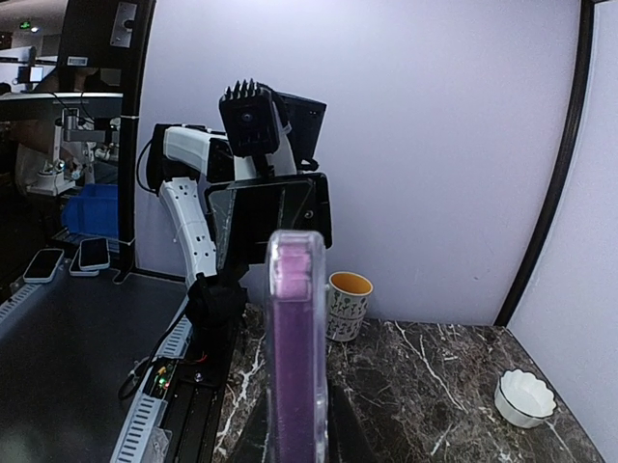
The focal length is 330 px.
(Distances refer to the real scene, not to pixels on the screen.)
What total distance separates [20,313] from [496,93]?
1102mm

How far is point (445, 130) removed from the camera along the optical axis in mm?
638

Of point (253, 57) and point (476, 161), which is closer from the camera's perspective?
point (253, 57)

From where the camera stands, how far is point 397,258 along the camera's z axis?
2.437ft

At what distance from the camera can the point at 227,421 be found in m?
0.42

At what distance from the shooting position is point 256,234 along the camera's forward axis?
264mm

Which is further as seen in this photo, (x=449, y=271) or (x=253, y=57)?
(x=449, y=271)

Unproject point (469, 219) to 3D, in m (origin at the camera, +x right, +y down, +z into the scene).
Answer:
(0.403, -0.031, 0.715)

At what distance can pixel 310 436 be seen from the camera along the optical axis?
0.198ft

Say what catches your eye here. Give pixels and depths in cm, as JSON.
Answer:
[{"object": "flowered cup", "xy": [348, 304], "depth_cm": 59.9}, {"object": "phone", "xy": [294, 347], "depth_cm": 6.0}]

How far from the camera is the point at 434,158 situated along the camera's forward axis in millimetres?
660

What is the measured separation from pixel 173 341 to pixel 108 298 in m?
0.20

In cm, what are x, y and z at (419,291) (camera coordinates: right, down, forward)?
(29.7, 14.8, 77.8)

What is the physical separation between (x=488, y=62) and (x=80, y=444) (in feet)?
3.25

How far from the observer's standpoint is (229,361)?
1.750 feet

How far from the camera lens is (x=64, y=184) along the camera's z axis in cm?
100.9

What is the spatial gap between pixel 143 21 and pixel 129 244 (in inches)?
19.18
